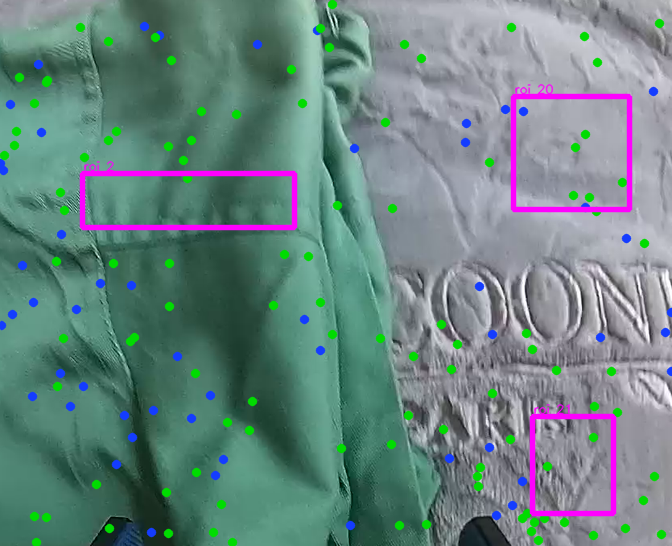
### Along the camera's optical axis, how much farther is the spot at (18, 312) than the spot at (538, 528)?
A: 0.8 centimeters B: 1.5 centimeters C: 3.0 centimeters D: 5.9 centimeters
C

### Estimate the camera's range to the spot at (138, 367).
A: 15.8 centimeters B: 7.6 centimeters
A

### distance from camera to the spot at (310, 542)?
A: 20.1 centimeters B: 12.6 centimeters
B

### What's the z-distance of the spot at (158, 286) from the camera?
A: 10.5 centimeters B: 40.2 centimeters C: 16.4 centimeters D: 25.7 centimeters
C

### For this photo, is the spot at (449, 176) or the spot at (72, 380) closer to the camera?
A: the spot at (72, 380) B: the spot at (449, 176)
A

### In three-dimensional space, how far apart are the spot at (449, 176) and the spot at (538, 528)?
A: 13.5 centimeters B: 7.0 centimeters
A

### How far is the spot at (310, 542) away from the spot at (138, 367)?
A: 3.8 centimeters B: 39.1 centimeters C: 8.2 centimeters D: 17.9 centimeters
C

